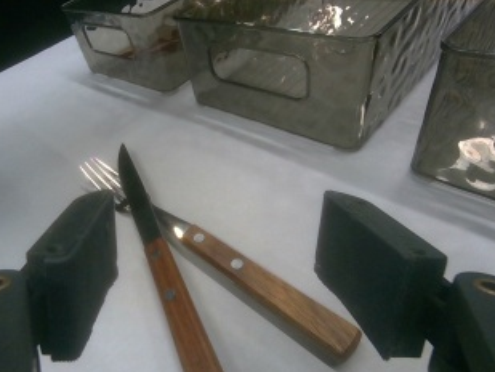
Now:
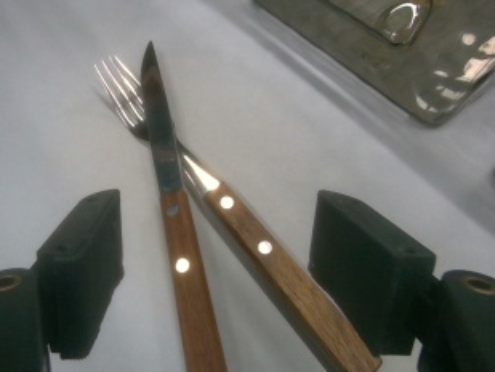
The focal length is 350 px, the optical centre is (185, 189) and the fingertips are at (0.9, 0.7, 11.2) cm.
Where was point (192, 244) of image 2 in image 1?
[175, 274]
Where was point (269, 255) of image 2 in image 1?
[242, 268]
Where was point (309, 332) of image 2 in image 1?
[290, 322]
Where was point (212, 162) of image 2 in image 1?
[184, 216]
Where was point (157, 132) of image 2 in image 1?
[135, 201]
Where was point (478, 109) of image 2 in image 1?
[384, 132]
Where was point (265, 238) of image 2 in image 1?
[236, 256]
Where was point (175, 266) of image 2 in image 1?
[164, 297]
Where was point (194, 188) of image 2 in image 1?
[172, 238]
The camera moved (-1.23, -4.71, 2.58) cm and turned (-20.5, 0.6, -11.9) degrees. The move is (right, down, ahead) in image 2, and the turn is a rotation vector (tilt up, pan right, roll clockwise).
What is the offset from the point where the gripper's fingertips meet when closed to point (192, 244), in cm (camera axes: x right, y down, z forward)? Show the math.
Same point in image 1: (175, 274)
Lens distortion: small
Corrected for the turn = (175, 274) rotated by (20.5, -0.6, 11.9) degrees = (168, 144)
Disparity in y = 144 - 244 = -100 px
Pixels from centre = 144 - 189 = -45 px
Depth = (focal length * move down - pixels from centre * move ahead) / disparity = (350 * (-4.71) - (-45) * 2.58) / (-100) = (-1648.5 - (-116.1)) / (-100) = -1532.4 / (-100) = 15.3 cm
Right of the camera = (x - centre x) * depth / focal length = (192 - 185) * 15.3 / 350 = 0.3 cm
Down from the camera = (y - centre y) * depth / focal length = (244 - 189) * 15.3 / 350 = 2.4 cm
From the fingertips = (right, down, depth) - fingertips = (0.3, 2.4, 15.3) - (0.9, 0.7, 11.2) = (-0.6, 1.7, 4.1) cm
Between the fingers? no
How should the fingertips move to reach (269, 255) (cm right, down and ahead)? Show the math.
Same point in image 1: (242, 268)
Lens distortion: small
Corrected for the turn = (242, 268) rotated by (20.5, -0.6, 11.9) degrees = (233, 152)
Disparity in y = 152 - 255 = -103 px
Pixels from centre = 152 - 189 = -37 px
Depth = (focal length * move down - pixels from centre * move ahead) / disparity = (350 * (-4.71) - (-37) * 2.58) / (-103) = (-1648.5 - (-95.46)) / (-103) = -1553.04 / (-103) = 15.1 cm
Right of the camera = (x - centre x) * depth / focal length = (269 - 185) * 15.1 / 350 = 3.6 cm
Down from the camera = (y - centre y) * depth / focal length = (255 - 189) * 15.1 / 350 = 2.8 cm
From the fingertips = (right, down, depth) - fingertips = (3.6, 2.8, 15.1) - (0.9, 0.7, 11.2) = (2.7, 2.1, 3.9) cm
Between the fingers? no
